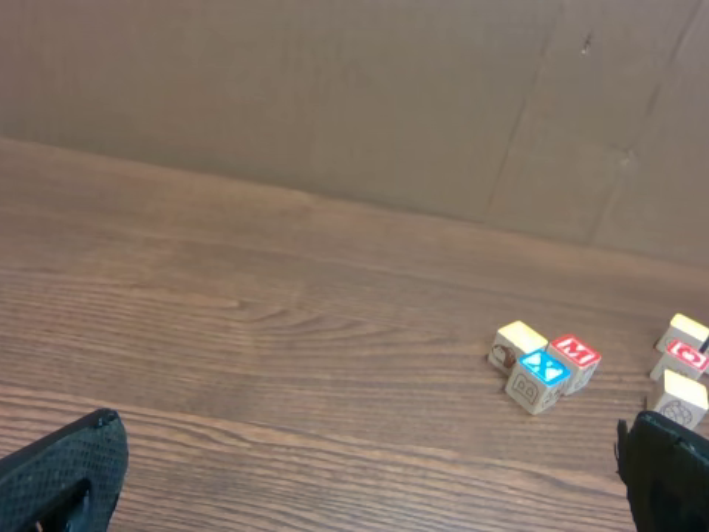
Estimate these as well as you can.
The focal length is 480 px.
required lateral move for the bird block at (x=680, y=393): Right
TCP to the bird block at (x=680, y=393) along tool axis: 20.2 centimeters
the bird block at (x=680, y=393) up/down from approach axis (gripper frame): 16.4 centimeters down
